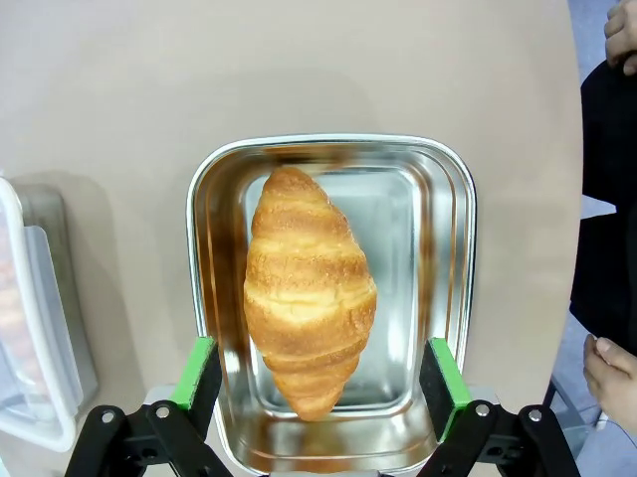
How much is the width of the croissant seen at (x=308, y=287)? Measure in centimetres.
6.6 centimetres.
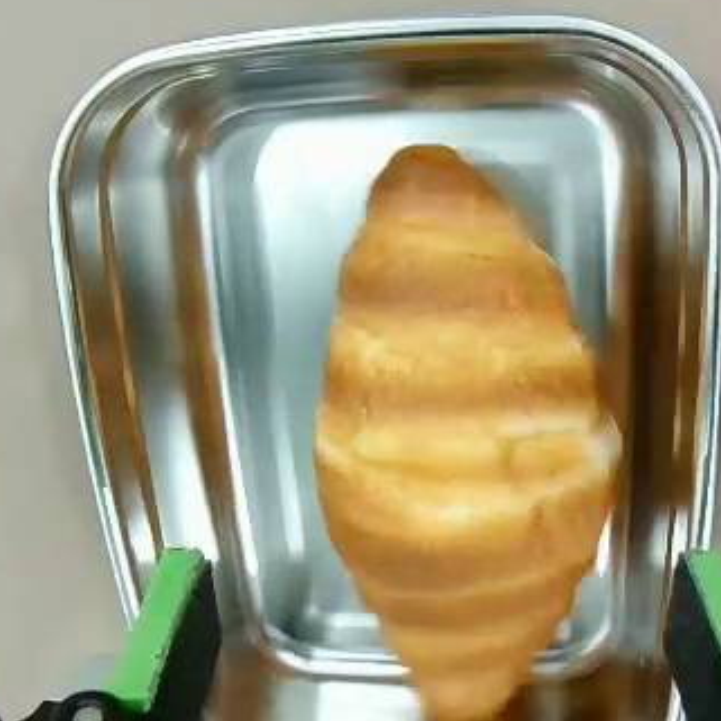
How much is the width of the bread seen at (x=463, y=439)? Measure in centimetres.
6.3 centimetres.
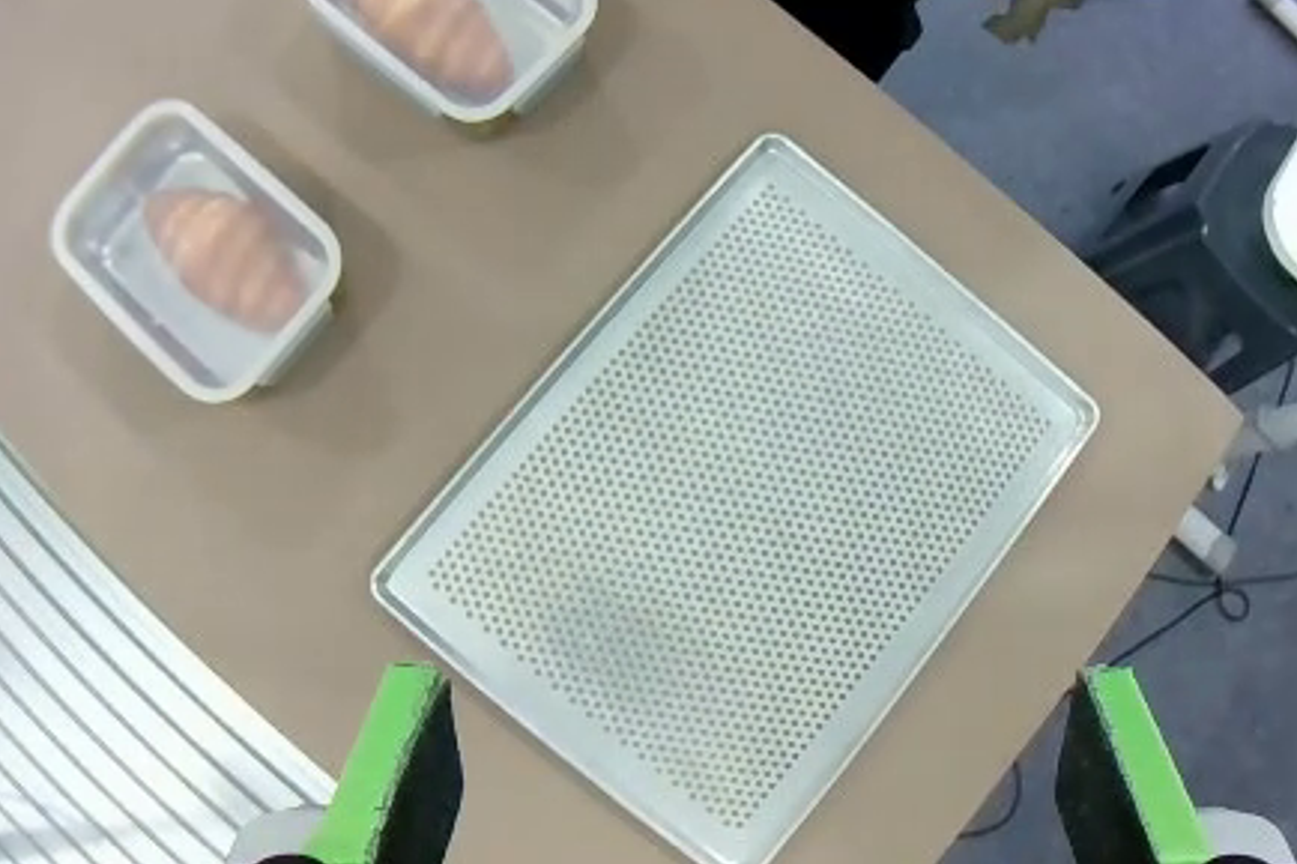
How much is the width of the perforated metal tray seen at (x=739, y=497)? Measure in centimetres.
41.2 centimetres.
